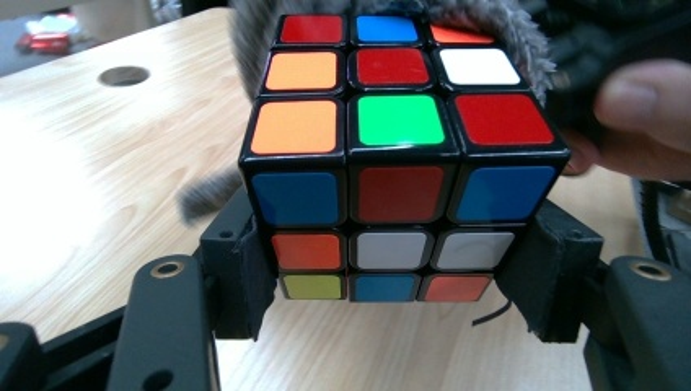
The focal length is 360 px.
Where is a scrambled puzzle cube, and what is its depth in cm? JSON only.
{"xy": [404, 155], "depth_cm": 6.6}
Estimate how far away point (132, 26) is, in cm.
163.4
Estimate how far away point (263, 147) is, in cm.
6.8
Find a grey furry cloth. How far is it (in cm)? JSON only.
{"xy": [497, 18], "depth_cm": 8.6}
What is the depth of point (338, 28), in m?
0.093
